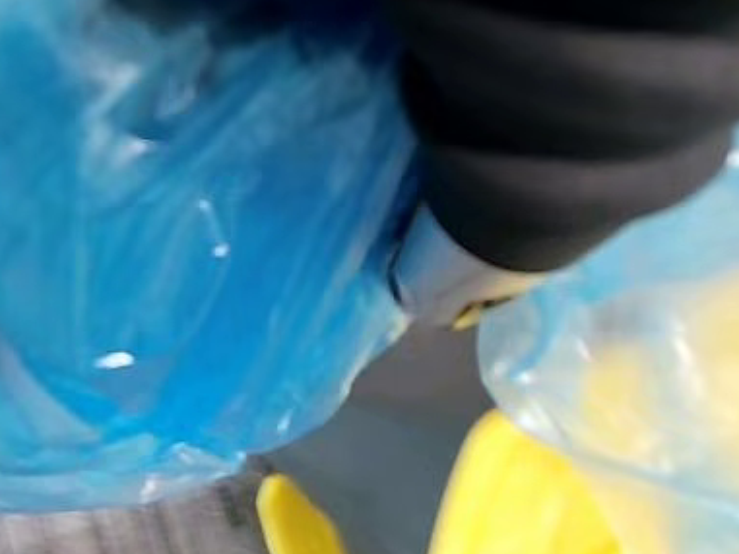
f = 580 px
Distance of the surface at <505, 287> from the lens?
About 9.1cm
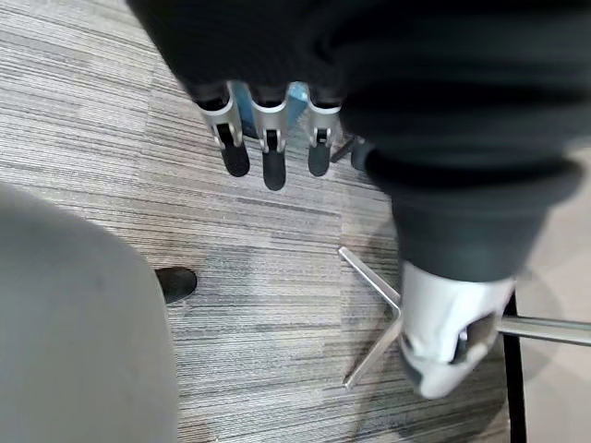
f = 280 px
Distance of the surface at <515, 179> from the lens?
About 4.6cm
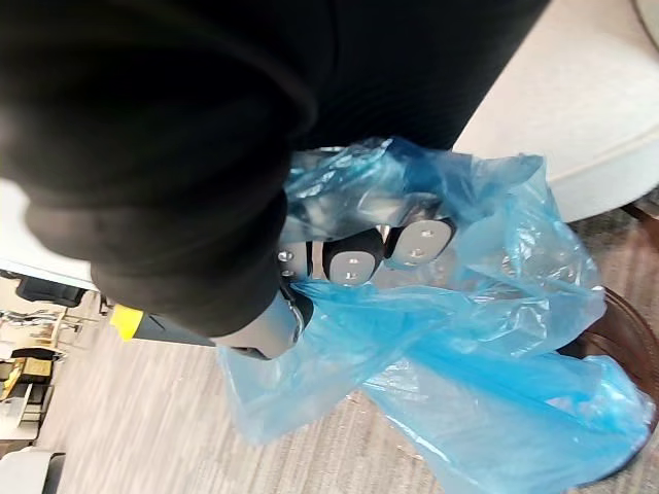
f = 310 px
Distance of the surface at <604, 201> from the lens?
About 35.4cm
